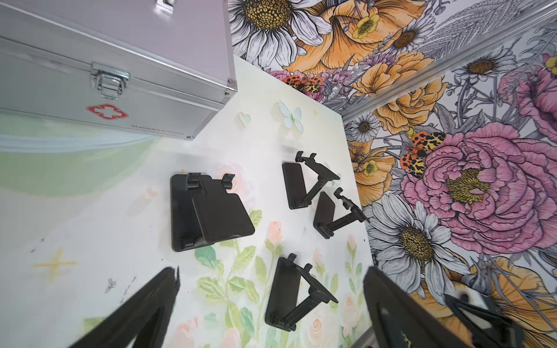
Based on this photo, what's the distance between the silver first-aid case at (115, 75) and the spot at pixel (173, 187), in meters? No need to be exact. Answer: The distance is about 0.17 m.
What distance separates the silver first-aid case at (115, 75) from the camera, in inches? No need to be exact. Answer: Its depth is about 8 in.
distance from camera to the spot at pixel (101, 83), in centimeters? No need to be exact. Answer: Somewhere near 20 cm.
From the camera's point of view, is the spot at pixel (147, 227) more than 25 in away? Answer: nope
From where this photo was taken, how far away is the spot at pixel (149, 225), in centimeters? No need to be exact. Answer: Somewhere near 28 cm.
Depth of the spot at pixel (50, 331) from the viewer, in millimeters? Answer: It's 204 mm away.
